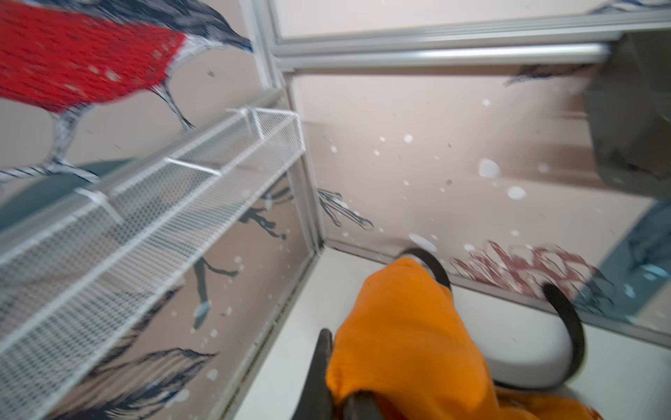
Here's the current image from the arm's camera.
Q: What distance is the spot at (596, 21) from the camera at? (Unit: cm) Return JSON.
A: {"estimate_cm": 22.5}
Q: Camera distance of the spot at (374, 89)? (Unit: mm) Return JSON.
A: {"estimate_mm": 378}
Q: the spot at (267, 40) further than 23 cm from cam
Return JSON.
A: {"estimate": true}
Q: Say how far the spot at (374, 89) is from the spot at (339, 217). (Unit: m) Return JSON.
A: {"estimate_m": 0.298}
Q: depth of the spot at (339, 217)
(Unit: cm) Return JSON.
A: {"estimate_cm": 59.0}
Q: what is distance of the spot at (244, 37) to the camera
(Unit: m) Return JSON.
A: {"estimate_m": 0.350}
